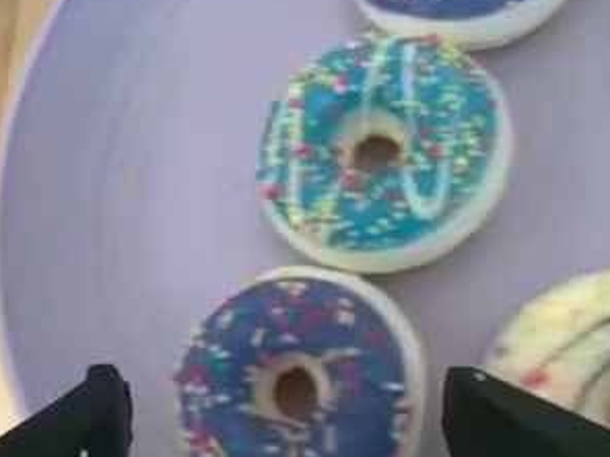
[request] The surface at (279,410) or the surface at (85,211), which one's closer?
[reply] The surface at (279,410)
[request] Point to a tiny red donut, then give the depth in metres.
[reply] I can't answer that: there isn't a tiny red donut in the photo.
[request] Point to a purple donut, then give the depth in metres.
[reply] (299,398), 0.12 m
